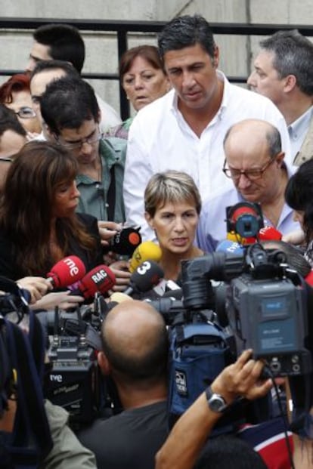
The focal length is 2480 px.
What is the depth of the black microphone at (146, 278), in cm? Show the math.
Edge pixels: (158, 263), (130, 295)
Physical span across the view ≈ 18.3 cm
Span in pixels = √((158 − 130)² + (295 − 263)²) = 43 px
Depth = focal length × physical span ÷ span in pixels = 2480 × 18.3 ÷ 43 = 1055.4 cm
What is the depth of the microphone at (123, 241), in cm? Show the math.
Edge pixels: (110, 242), (141, 242)
Physical span across the view ≈ 15.0 cm
Span in pixels = 141 − 110 = 31 px
Depth = focal length × physical span ÷ span in pixels = 2480 × 15.0 ÷ 31 = 1200.0 cm
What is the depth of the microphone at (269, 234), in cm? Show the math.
Edge pixels: (258, 235), (282, 235)
Physical span across the view ≈ 10.3 cm
Span in pixels = 282 − 258 = 24 px
Depth = focal length × physical span ÷ span in pixels = 2480 × 10.3 ÷ 24 = 1064.3 cm
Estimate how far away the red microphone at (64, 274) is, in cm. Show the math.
Edge pixels: (49, 281), (83, 262)
Physical span across the view ≈ 16.7 cm
Span in pixels = √((83 − 49)² + (281 − 262)²) = 39 px
Depth = focal length × physical span ÷ span in pixels = 2480 × 16.7 ÷ 39 = 1061.9 cm
